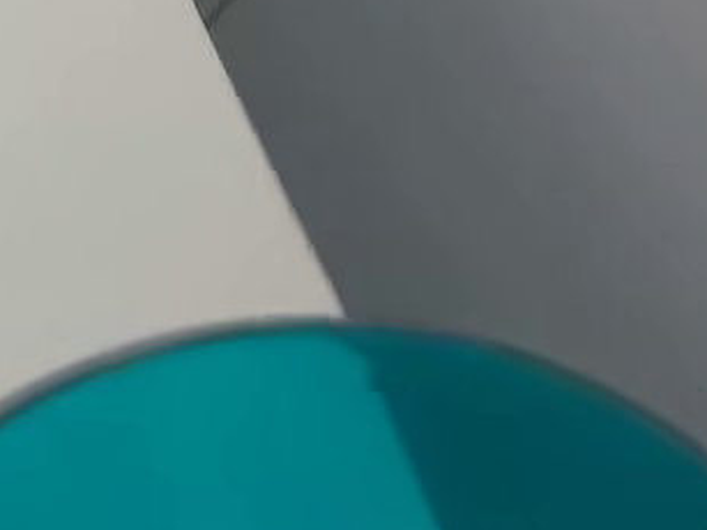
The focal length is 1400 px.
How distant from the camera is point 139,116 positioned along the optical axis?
417 millimetres

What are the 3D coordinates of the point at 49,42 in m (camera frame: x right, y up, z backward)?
(-0.089, 0.065, -0.410)

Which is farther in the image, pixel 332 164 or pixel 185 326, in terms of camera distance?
pixel 332 164

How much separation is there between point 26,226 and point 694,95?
222 millimetres

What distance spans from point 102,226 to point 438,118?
181mm

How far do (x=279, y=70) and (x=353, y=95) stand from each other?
40 millimetres

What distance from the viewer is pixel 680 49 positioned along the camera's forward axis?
46.7cm

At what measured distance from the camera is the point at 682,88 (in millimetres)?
469

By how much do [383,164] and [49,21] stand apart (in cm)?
17.7

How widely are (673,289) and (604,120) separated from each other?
0.06 meters

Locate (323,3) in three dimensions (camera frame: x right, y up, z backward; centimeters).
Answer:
(-1.2, 10.2, -55.8)

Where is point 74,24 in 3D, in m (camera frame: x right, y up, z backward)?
(-0.083, 0.071, -0.419)

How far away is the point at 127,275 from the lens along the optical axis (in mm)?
389

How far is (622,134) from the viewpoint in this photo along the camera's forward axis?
48.6 cm

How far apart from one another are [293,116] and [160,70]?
0.15 meters

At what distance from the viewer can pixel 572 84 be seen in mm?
494

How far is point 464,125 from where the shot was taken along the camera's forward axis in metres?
0.53

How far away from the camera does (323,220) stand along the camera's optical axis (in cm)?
58.3

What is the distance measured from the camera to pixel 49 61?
1.334 ft

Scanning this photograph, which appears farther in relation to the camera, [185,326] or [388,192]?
[388,192]
